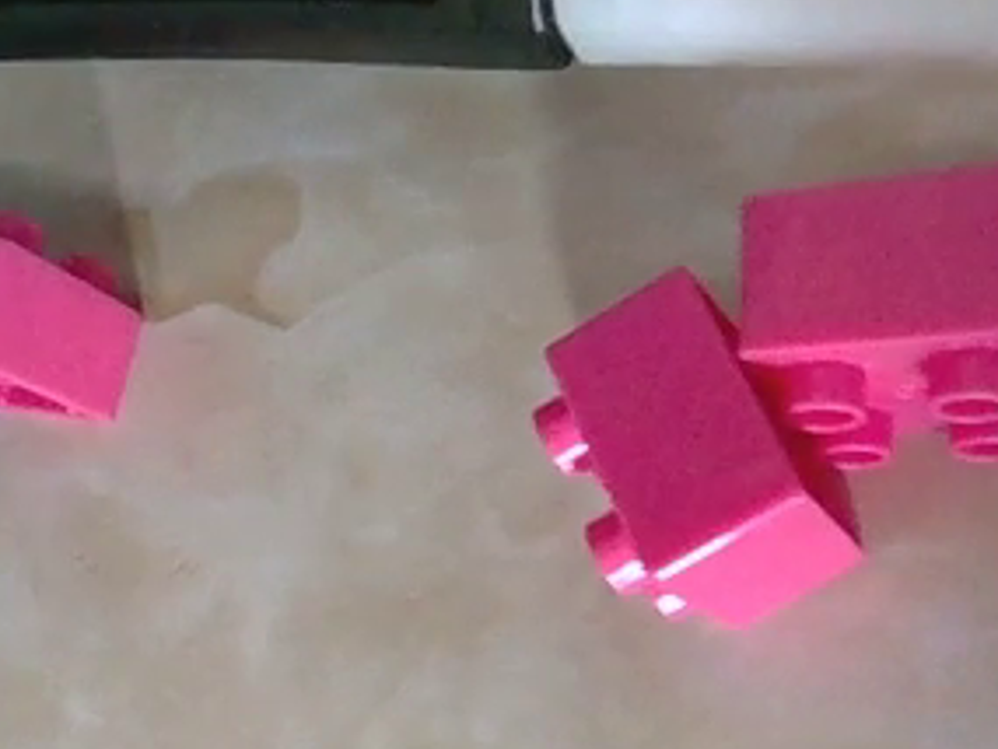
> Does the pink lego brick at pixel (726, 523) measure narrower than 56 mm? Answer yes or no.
yes
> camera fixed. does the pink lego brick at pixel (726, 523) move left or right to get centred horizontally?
left
